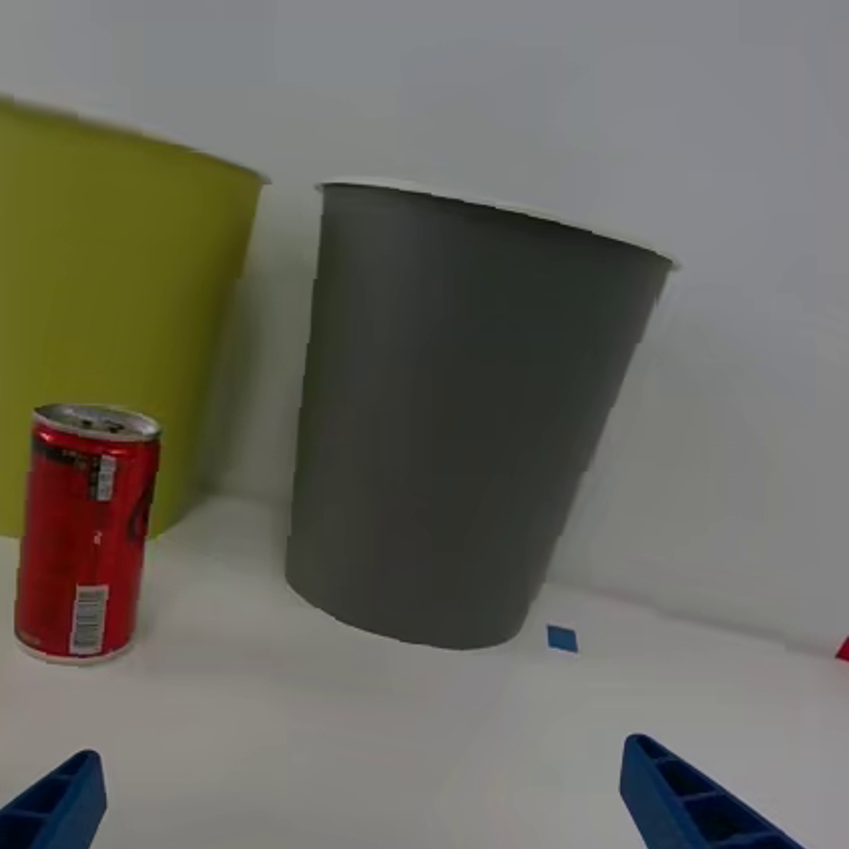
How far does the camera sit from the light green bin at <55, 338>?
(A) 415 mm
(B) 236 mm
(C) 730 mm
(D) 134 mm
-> A
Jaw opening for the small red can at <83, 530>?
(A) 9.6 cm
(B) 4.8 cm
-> B
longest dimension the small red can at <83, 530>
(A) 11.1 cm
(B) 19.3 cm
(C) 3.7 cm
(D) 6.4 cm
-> A
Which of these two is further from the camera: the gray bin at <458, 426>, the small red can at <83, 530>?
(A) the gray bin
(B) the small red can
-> A
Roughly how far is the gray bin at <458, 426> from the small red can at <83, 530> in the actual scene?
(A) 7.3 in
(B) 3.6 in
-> A
